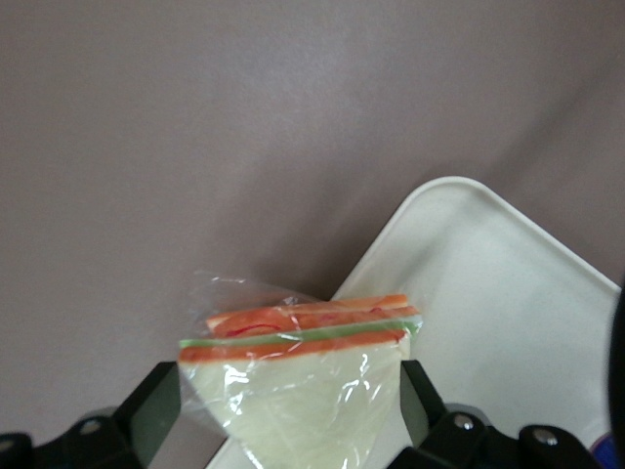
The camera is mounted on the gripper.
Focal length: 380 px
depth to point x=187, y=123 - 21.7 cm
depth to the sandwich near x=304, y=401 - 17.3 cm
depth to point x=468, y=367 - 24.2 cm
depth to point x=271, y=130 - 21.8 cm
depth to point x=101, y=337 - 24.0 cm
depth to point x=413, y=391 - 11.5 cm
